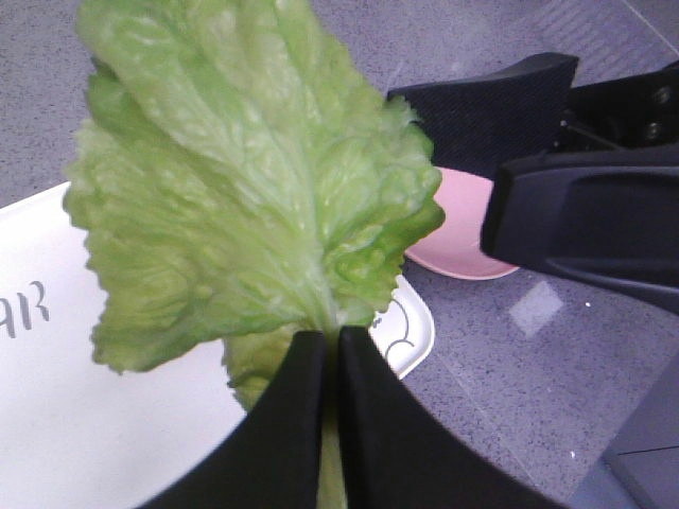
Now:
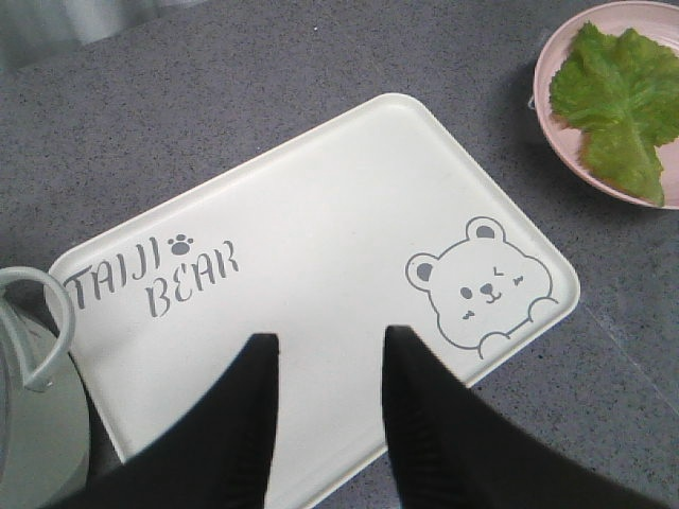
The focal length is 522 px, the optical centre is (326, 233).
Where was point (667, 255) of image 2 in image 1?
[512, 298]
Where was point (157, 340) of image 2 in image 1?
out of view
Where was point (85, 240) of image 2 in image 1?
out of view
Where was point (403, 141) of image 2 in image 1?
hidden
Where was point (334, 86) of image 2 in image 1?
hidden
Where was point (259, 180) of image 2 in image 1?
hidden
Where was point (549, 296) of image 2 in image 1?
[405, 339]
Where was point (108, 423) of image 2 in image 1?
out of view
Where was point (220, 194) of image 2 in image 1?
[30, 218]
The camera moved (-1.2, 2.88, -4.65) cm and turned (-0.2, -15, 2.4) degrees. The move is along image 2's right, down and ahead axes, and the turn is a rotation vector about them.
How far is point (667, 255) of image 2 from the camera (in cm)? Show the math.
Match in image 1: (512, 298)
Lens distortion: small
Corrected for the turn = (512, 298) rotated by (0.2, 15, -2.4) degrees = (689, 293)
Shift in y = 293 - 255 = 38 px
Pixels from centre = 293 - 233 = 60 px
Depth = (focal length × move down - pixels from centre × move ahead) / shift = (522 × 2.88 - 60 × (-4.65)) / 38 = (1503.36 - (-279)) / 38 = 1782.36 / 38 = 46.9 cm
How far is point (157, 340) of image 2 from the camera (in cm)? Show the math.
Match in image 1: out of view, so can't triangulate
Depth by eye ≈ 39.9 cm
